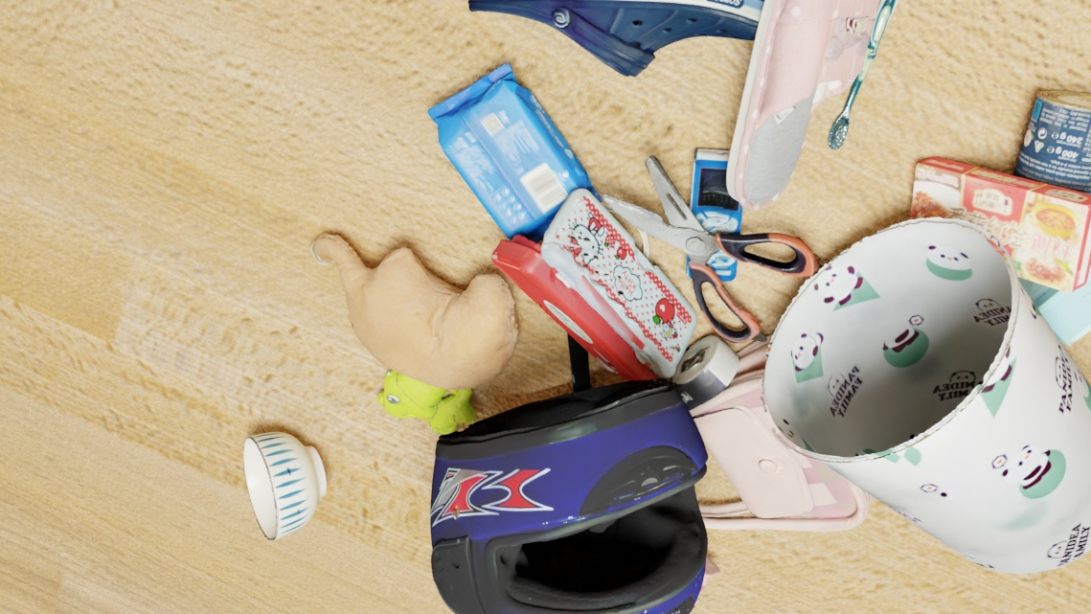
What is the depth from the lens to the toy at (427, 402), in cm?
93.6
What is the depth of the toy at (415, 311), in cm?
87.1
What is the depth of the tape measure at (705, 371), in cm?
85.5
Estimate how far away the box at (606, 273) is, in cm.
82.2
